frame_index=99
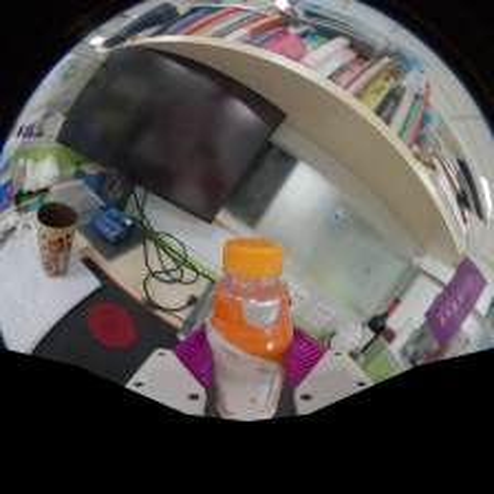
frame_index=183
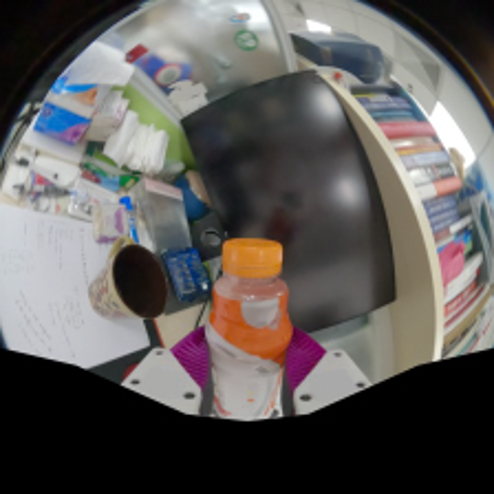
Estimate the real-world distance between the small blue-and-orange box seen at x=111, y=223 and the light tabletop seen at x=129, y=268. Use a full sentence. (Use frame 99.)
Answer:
As the crow flies, the small blue-and-orange box seen at x=111, y=223 to the light tabletop seen at x=129, y=268 is 11.8 cm.
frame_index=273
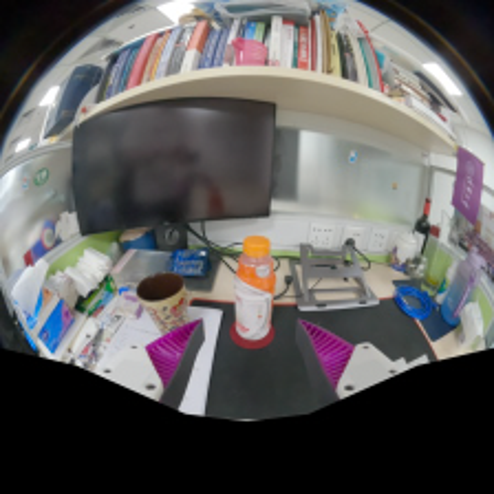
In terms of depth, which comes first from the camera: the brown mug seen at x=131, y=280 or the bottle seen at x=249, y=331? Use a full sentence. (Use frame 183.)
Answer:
When the brown mug seen at x=131, y=280 and the bottle seen at x=249, y=331 are compared by distance to the camera, the closer is the bottle.
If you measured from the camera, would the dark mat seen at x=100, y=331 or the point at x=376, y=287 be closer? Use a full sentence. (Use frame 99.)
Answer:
For the dark mat seen at x=100, y=331 versus the point at x=376, y=287, closer to the camera is the dark mat seen at x=100, y=331.
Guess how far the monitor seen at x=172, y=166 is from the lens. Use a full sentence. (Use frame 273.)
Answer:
Measured from the camera, the monitor seen at x=172, y=166 is 40.6 cm away.
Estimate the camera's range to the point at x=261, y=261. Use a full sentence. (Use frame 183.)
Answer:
The distance between the camera and the point at x=261, y=261 comes out to 9.4 cm.
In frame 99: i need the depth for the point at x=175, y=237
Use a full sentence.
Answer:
The camera sees the point at x=175, y=237 at a depth of 50.3 cm.
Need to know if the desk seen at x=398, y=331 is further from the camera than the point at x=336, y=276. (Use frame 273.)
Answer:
No
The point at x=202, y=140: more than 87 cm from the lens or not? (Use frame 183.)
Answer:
No
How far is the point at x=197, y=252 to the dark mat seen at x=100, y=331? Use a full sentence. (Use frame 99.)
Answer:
The dark mat seen at x=100, y=331 lies at a distance from the point at x=197, y=252 of about 33.9 cm.
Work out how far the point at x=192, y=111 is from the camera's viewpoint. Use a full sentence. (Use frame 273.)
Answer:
The estimated depth of the point at x=192, y=111 from the camera is 35.4 cm.
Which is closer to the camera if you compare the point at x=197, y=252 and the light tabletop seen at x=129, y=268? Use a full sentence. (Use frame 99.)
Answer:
Between the point at x=197, y=252 and the light tabletop seen at x=129, y=268, the one that comes first in depth is the light tabletop seen at x=129, y=268.
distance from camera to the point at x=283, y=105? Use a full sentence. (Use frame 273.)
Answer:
The point at x=283, y=105 appears at a camera distance of 39.7 cm.
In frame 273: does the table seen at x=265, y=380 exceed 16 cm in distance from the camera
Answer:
Yes
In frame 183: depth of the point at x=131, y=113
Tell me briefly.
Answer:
The depth at the point at x=131, y=113 is 23.8 cm.
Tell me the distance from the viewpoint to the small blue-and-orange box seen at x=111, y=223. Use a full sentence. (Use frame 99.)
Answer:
From the lens, the small blue-and-orange box seen at x=111, y=223 is about 36.9 cm away.
